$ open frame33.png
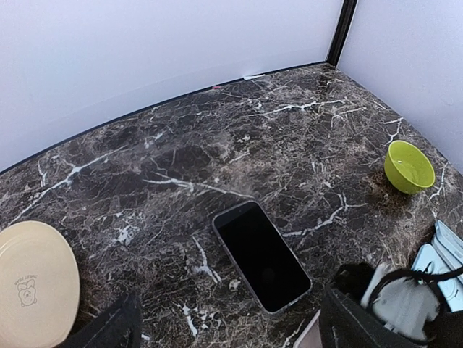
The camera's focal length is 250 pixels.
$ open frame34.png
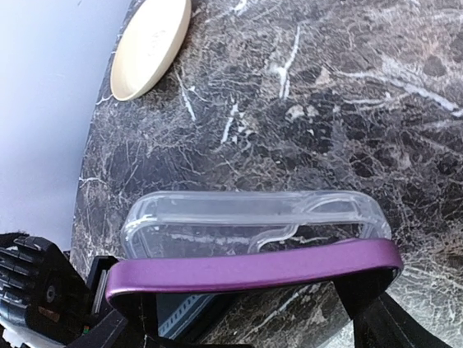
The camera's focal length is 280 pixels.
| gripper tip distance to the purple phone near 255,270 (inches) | 1.8 |
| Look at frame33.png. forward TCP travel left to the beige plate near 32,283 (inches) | 4.0 |
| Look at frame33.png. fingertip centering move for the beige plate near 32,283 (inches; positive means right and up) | (-10.6, -5.9) |
